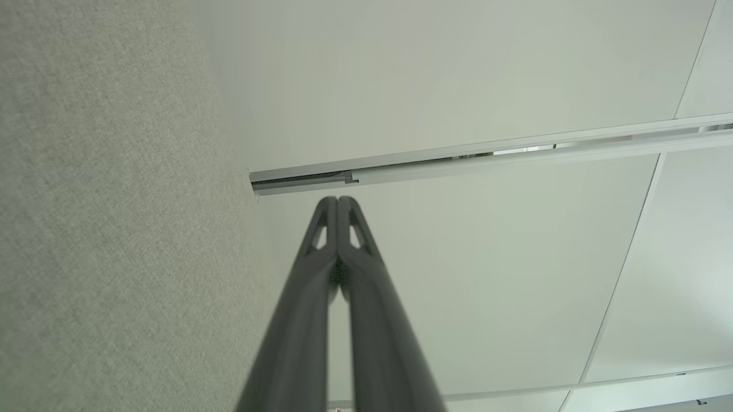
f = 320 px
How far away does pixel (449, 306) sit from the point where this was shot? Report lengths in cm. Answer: 106.3 centimeters
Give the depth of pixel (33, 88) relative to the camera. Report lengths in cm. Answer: 13.6 centimeters
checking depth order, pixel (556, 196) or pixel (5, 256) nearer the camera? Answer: pixel (5, 256)
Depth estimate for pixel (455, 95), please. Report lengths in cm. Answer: 74.9 centimeters
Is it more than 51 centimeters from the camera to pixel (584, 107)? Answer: yep
